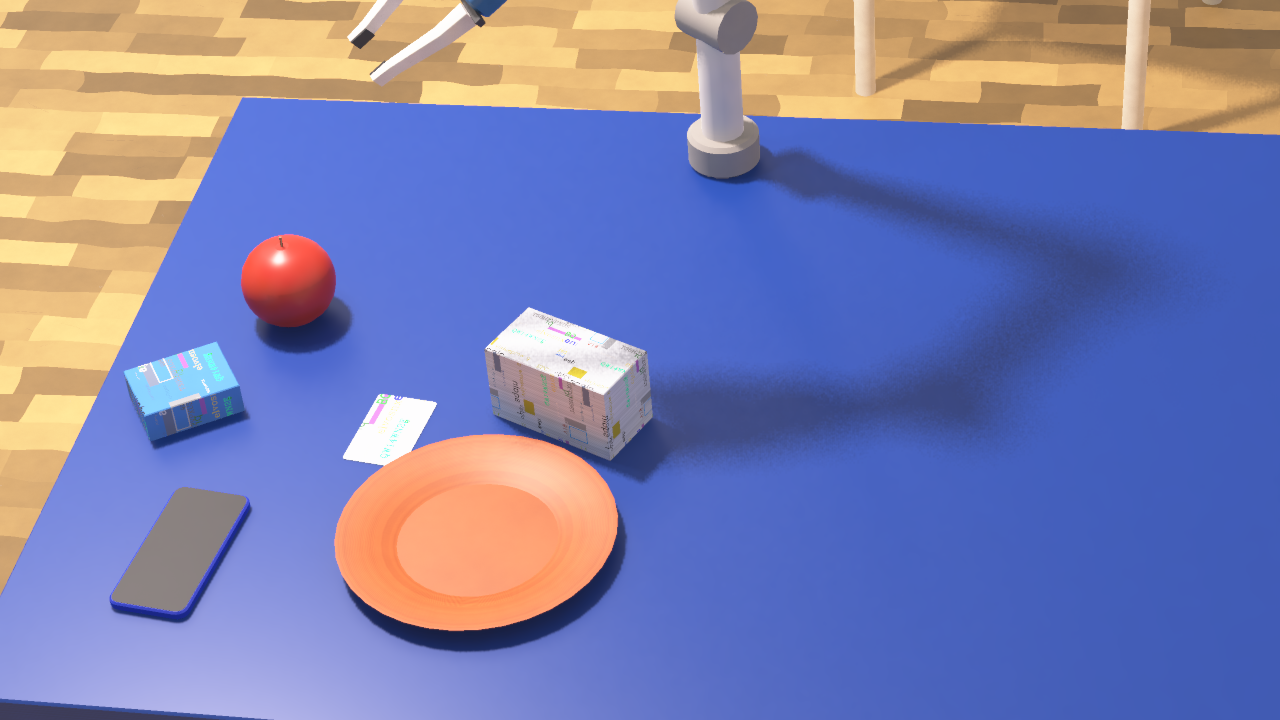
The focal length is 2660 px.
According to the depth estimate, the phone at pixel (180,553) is 2.15m from the camera.
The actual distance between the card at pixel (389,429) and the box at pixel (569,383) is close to 0.18m.
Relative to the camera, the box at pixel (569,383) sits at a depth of 2.18m.
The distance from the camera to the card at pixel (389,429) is 2.26m.
